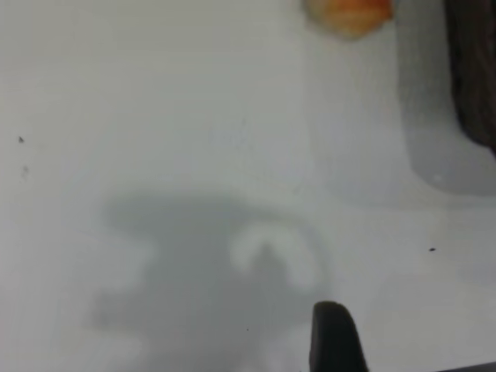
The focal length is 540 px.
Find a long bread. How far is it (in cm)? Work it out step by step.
Position in the image: (349, 14)
Endpoints: (313, 19), (388, 19)
Span in pixels = 388 - 313 = 75 px
Real span ≈ 5.2 cm
Depth = focal length * real span / span in pixels = 540 * 5.2 / 75 = 37.4 cm
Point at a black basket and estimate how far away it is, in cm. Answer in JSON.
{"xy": [482, 79], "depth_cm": 30.5}
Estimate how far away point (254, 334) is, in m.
0.382
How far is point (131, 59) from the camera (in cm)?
37.8
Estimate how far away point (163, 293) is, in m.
0.378
